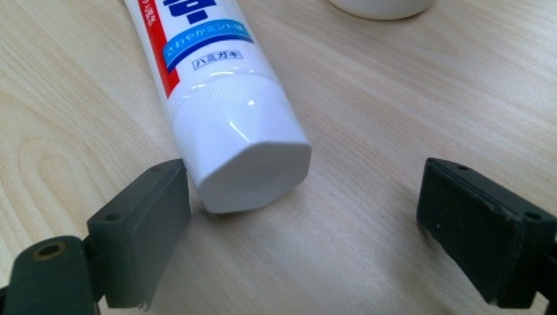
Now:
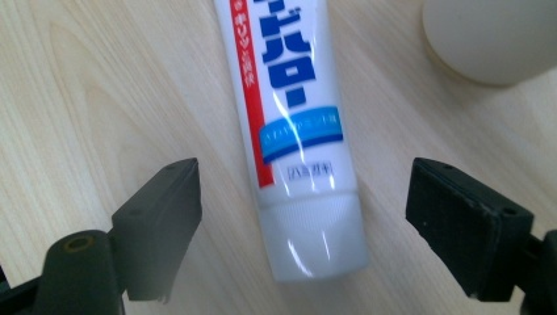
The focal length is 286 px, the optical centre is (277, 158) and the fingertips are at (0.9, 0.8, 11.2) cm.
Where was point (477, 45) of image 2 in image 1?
out of view
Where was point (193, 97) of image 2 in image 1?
[109, 81]
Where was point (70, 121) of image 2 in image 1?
out of view
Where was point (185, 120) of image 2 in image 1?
[100, 101]
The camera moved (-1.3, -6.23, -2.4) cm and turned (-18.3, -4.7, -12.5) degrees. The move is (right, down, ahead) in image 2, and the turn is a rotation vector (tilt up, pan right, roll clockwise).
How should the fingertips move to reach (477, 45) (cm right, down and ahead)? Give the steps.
Same point in image 1: out of view, so can't triangulate
Depth by eye ≈ 12.2 cm
Right of the camera = (x - centre x) · depth / focal length = (477 - 277) · 12.2 / 286 = 8.5 cm
Down from the camera = (y - centre y) · depth / focal length = (45 - 158) · 12.2 / 286 = -4.8 cm
From the fingertips = (right, down, depth) - fingertips = (8.5, -4.8, 12.2) - (0.9, 0.8, 11.2) = (7.6, -5.6, 1.0) cm
Between the fingers? no
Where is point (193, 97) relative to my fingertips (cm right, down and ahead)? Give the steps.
Same point in image 1: (109, 81)
Lens distortion: small
Corrected for the turn = (109, 81) rotated by (18.3, 4.7, 12.5) degrees = (147, -63)
Shift in y = -63 - 97 = -160 px
Pixels from centre = -63 - 158 = -221 px
Depth = (focal length · move down - pixels from centre · move ahead) / shift = (286 · (-6.23) - (-221) · (-2.4)) / (-160) = (-1781.78 - 530.4) / (-160) = -2312.18 / (-160) = 14.5 cm
Right of the camera = (x - centre x) · depth / focal length = (193 - 277) · 14.5 / 286 = -4.3 cm
Down from the camera = (y - centre y) · depth / focal length = (97 - 158) · 14.5 / 286 = -3.1 cm
From the fingertips = (right, down, depth) - fingertips = (-4.3, -3.1, 14.5) - (0.9, 0.8, 11.2) = (-5.2, -3.9, 3.3) cm
Between the fingers? no
